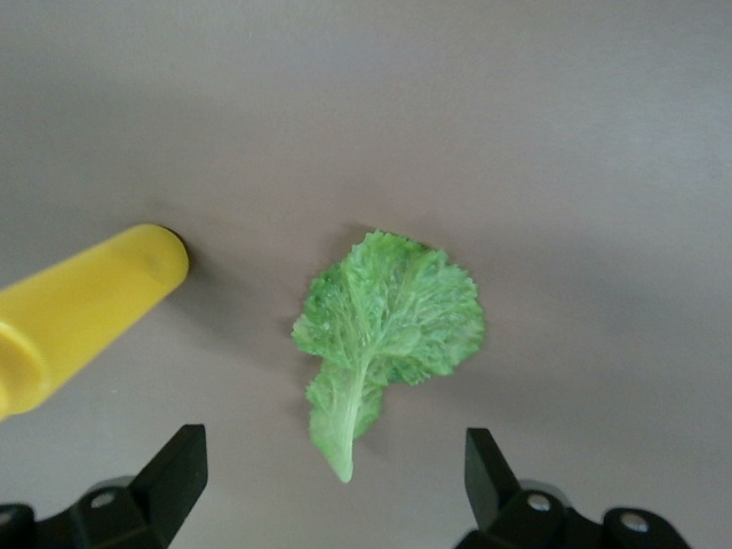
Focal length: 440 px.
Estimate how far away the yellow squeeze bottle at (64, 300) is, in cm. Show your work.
True size ≈ 4.5 cm
Opposite edges: (40, 272), (105, 347)
Size in the image = √((105 − 40)² + (347 − 272)²) = 99 px
Depth = focal length × true size ÷ size in the image = 440 × 4.5 ÷ 99 = 20.0 cm
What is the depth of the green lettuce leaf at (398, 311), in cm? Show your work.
True size ≈ 13.5 cm
Opposite edges: (310, 402), (447, 263)
Size in the image = √((447 − 310)² + (402 − 263)²) = 195 px
Depth = focal length × true size ÷ size in the image = 440 × 13.5 ÷ 195 = 30.5 cm
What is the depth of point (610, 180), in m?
0.265
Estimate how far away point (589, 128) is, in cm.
25.5
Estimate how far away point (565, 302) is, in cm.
29.5
